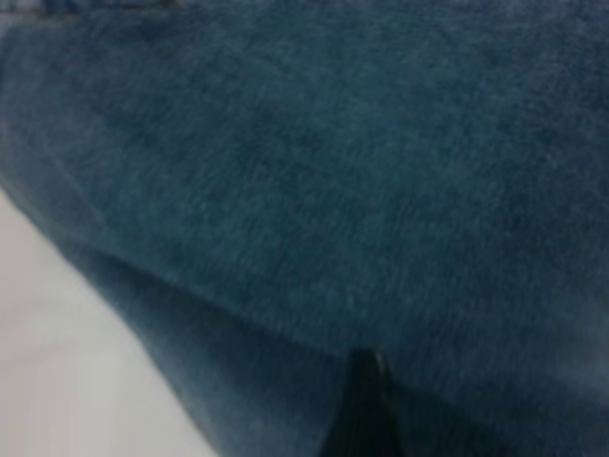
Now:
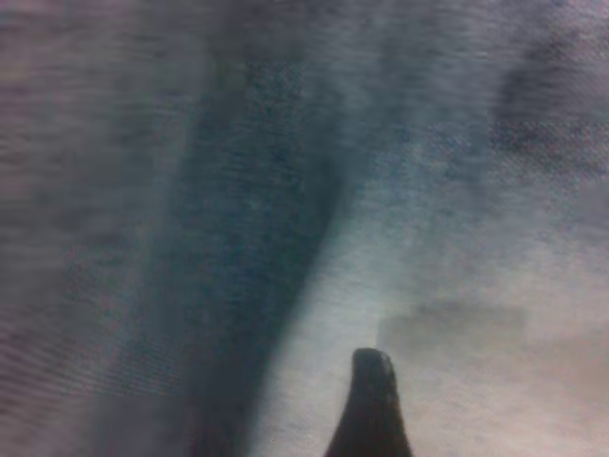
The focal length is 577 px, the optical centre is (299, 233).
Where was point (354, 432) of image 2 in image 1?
on the gripper
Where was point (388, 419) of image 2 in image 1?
on the gripper
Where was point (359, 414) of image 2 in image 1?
on the gripper
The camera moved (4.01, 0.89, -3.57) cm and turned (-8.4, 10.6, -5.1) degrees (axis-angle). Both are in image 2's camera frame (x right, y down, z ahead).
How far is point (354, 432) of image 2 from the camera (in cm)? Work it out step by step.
Same point in image 1: it moves with the camera, so can't triangulate
Depth ≈ 9.1 cm
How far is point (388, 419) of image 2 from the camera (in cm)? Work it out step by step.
Same point in image 1: it moves with the camera, so can't triangulate
Depth ≈ 9.5 cm
